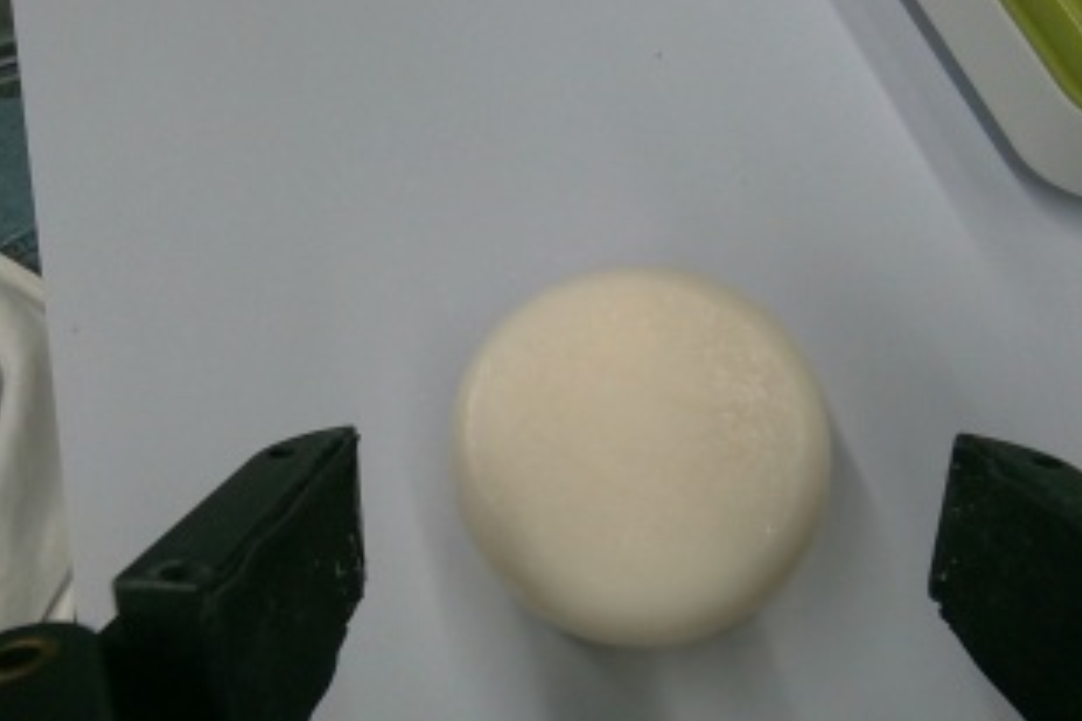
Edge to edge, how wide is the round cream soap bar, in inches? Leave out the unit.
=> 2.4
